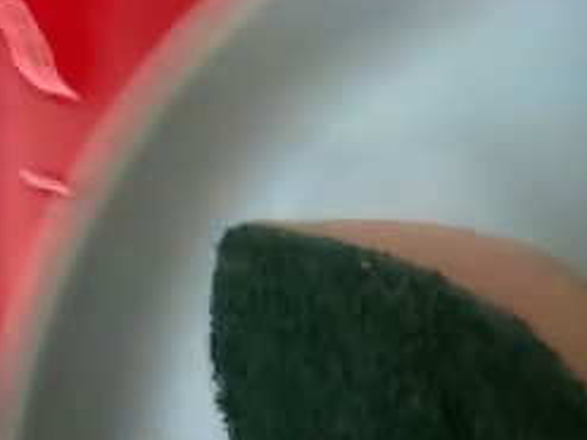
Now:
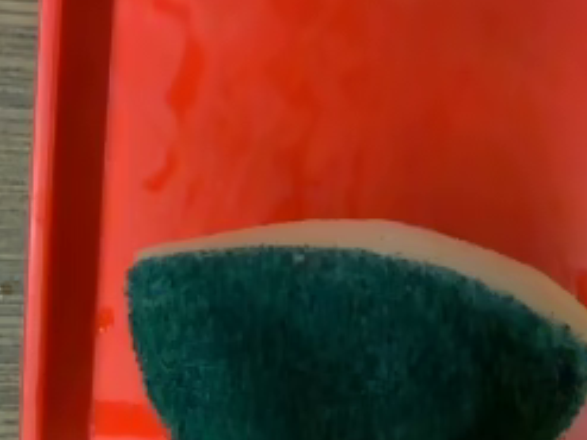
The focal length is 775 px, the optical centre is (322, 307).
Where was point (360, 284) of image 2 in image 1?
moved
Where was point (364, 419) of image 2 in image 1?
moved
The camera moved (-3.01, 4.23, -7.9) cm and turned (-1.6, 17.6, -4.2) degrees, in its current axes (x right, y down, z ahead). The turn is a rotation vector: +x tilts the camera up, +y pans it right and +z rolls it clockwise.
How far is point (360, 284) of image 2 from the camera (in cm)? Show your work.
Same point in image 1: it moved, so can't triangulate
Depth ≈ 8.2 cm
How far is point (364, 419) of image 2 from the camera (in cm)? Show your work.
Same point in image 1: it moved, so can't triangulate
Depth ≈ 8.1 cm
